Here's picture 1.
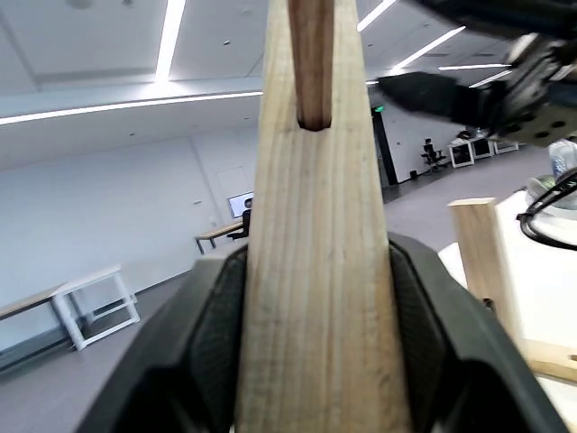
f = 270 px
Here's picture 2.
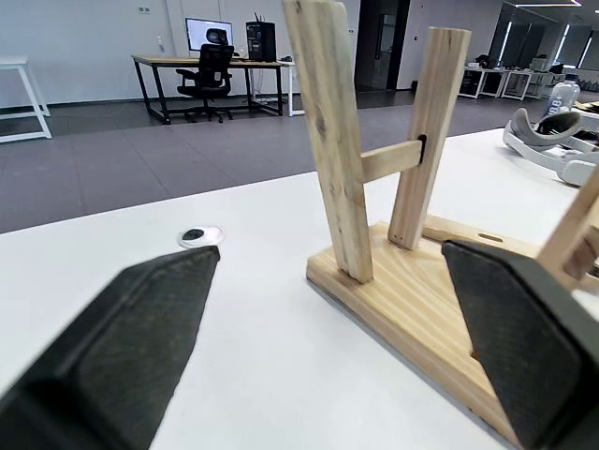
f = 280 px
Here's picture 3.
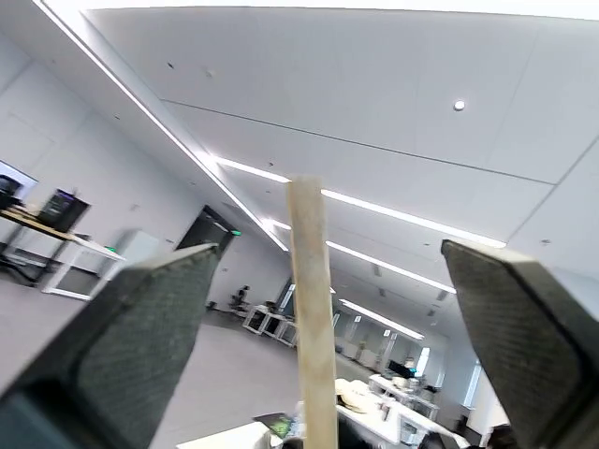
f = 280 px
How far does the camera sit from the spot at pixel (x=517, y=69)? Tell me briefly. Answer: 62.6 in or so.
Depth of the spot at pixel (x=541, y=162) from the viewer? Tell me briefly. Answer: Maybe 78.8 in.
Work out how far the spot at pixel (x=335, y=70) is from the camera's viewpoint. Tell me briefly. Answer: About 81.7 in.
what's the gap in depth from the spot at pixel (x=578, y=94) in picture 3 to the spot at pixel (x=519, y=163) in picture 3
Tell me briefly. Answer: by 21.1 in
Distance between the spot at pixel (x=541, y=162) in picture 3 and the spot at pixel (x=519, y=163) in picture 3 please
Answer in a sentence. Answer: It's about 5.0 in.
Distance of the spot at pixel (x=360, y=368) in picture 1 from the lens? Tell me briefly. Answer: Around 2.7 in.
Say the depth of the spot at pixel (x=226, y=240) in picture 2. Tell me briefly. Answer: Approximately 12.9 in.
